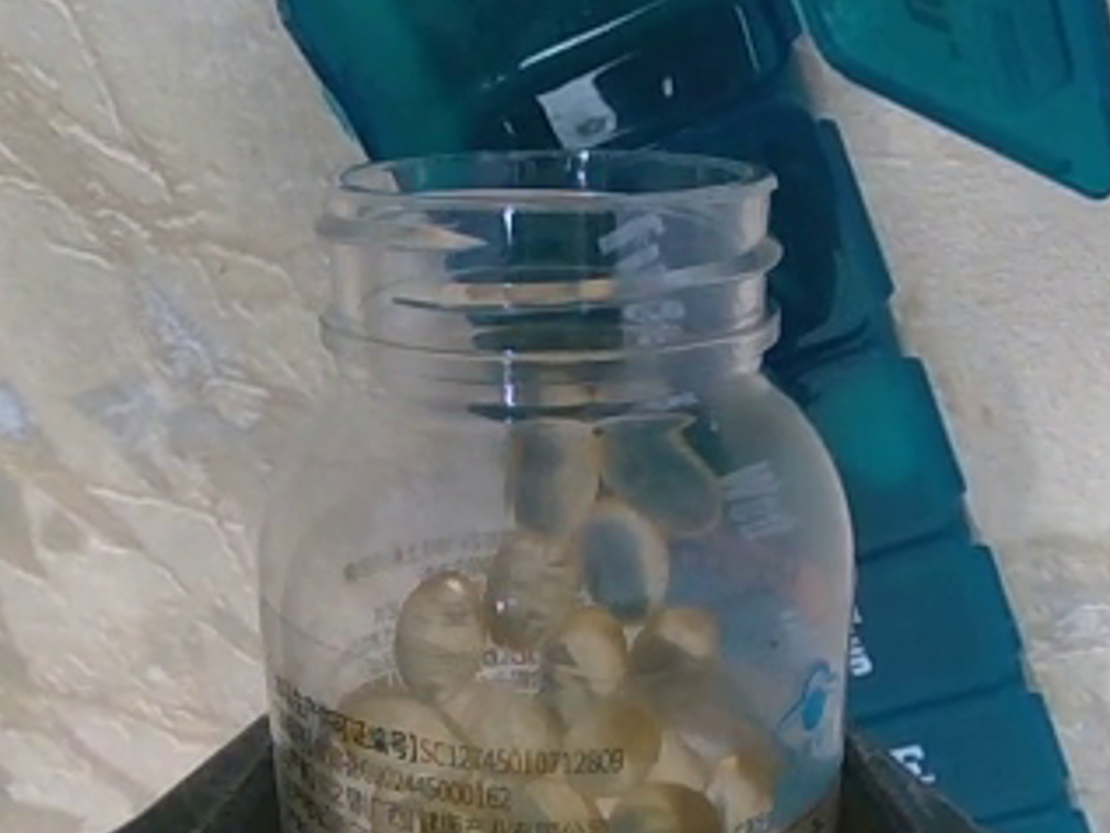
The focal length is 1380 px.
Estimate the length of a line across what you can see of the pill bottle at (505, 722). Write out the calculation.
True size ~ 4.7 cm
Edge pixels: (274, 722), (842, 722)
Apparent size = 842 - 274 = 568 px
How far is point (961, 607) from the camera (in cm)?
16.5
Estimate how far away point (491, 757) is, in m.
0.10
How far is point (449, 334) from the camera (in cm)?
9.8
